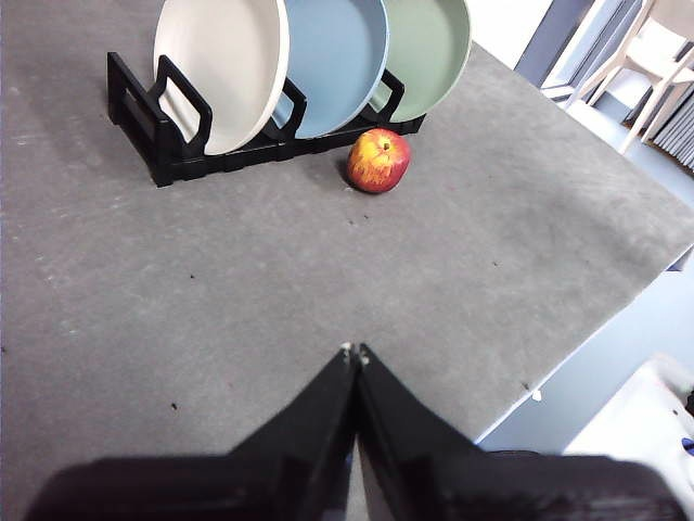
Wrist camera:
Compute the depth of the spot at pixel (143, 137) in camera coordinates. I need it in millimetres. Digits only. 507
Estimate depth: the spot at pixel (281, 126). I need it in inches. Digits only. 23.5
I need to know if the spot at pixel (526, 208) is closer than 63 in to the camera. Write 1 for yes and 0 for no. 1
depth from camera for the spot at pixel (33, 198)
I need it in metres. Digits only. 0.444
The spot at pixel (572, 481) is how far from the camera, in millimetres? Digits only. 54
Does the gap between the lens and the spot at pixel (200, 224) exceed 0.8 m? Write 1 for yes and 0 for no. 0
